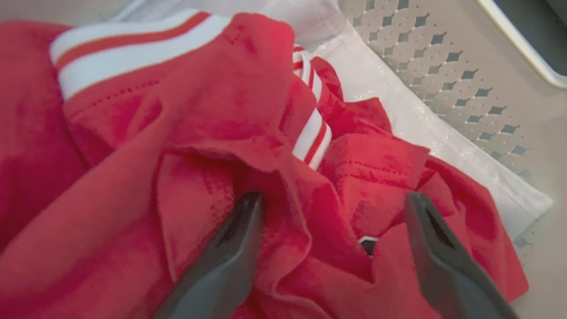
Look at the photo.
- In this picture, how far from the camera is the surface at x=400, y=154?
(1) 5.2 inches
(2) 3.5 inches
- 1
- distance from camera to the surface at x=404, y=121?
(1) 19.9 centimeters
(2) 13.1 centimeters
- 1
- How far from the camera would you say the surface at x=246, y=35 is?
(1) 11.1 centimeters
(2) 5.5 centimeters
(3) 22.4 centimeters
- 1
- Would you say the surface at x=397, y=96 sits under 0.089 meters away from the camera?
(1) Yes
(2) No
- 2
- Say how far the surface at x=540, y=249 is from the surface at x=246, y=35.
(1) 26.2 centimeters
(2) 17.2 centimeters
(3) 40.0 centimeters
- 2
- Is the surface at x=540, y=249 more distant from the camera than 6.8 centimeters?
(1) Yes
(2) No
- 1
